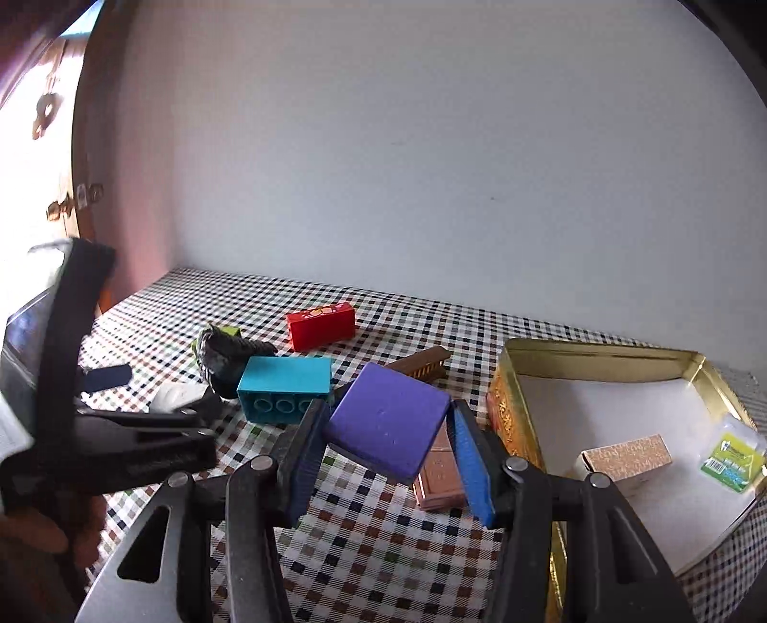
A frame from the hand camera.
- Which of the two, the purple block at pixel (384, 424) or the checkered cloth at pixel (366, 554), is further from the camera?
= checkered cloth
- From this photo, how wide is the purple block at pixel (384, 424)? (Unit: centimetres) Just the number.
= 3.6
